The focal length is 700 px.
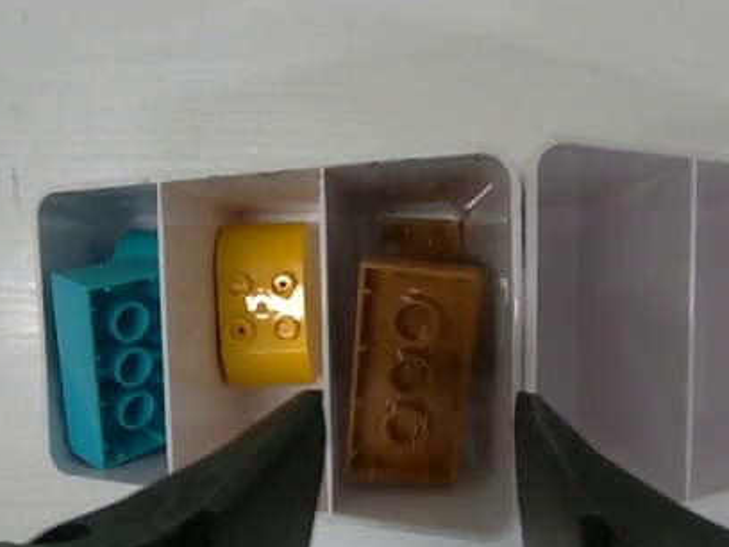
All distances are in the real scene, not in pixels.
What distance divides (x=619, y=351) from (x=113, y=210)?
7.04 inches

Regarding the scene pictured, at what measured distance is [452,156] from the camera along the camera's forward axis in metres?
0.170

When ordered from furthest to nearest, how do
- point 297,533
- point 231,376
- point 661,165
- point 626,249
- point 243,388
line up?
point 243,388 → point 231,376 → point 626,249 → point 661,165 → point 297,533

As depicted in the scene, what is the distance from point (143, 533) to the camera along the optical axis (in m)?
0.076

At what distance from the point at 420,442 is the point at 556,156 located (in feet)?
0.272

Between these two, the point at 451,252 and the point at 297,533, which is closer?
the point at 297,533

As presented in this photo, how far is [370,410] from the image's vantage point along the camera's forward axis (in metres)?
0.191

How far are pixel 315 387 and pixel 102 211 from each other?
0.101m

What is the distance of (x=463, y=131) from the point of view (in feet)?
0.973

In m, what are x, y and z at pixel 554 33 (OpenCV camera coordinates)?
(0.080, -0.101, 0.294)

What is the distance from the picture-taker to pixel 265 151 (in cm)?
30.2

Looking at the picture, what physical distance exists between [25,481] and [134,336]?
0.125 metres

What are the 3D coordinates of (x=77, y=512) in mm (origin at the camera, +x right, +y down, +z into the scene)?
(-122, 102, 307)

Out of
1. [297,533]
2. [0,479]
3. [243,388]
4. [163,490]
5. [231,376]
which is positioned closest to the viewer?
[163,490]

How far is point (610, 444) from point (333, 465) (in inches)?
4.57

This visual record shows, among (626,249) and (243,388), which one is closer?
(626,249)

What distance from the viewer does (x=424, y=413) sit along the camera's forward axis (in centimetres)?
19.0

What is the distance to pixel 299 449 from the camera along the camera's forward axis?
0.124 meters

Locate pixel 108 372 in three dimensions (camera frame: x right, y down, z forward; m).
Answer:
(-0.081, 0.032, 0.232)

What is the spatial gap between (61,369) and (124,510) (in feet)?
0.536

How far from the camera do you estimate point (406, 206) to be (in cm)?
27.3

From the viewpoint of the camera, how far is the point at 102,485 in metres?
0.306

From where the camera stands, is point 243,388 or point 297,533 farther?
point 243,388
